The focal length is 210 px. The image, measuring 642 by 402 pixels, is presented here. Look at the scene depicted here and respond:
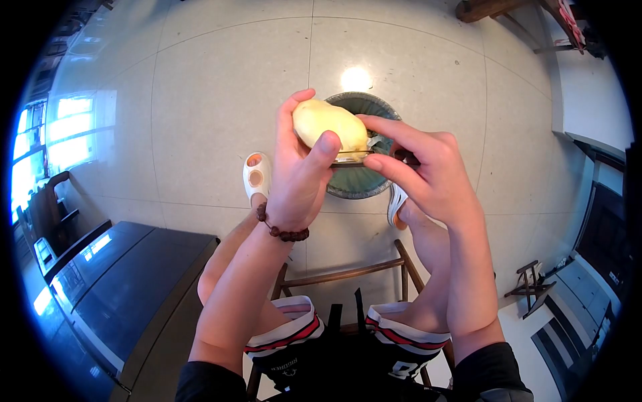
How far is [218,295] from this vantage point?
0.22m

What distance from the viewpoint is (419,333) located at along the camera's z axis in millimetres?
316

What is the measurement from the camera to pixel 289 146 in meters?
0.20

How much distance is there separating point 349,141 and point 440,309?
0.34m

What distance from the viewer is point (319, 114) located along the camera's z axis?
0.617ft

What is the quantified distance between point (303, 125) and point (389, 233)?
76.6 centimetres

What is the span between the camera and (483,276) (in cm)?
19.6

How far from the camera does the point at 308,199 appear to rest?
0.616 feet

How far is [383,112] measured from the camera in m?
0.47

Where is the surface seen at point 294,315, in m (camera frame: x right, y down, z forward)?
(-0.089, 0.338, 0.509)

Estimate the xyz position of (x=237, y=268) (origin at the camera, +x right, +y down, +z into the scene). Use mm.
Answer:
(-104, 84, 215)

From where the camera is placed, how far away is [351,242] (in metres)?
0.87

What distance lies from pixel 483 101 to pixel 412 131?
85.8 cm

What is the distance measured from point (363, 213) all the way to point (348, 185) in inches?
12.52

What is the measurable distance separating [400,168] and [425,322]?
12.88 inches

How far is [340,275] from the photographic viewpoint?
0.76 meters

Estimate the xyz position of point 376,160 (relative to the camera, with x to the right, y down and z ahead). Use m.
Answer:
(0.044, -0.032, 0.176)
